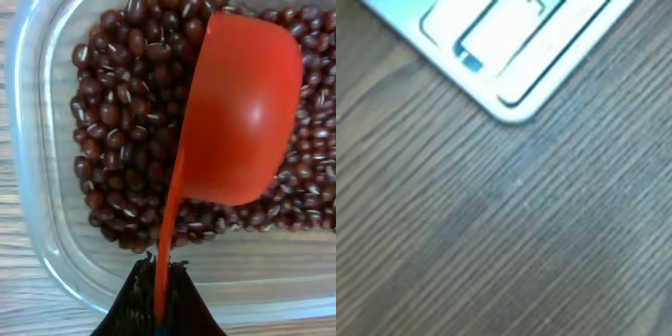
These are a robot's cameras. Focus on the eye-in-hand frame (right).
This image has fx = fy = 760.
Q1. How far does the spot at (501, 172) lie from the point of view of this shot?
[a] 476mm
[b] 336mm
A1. b

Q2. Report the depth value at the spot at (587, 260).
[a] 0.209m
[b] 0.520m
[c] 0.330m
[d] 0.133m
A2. c

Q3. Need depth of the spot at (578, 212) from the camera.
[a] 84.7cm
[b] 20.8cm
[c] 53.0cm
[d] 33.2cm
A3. d

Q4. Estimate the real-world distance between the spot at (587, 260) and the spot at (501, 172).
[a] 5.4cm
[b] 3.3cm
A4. a

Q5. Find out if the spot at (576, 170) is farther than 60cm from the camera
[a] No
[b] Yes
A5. a

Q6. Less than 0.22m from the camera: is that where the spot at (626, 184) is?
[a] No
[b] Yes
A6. a

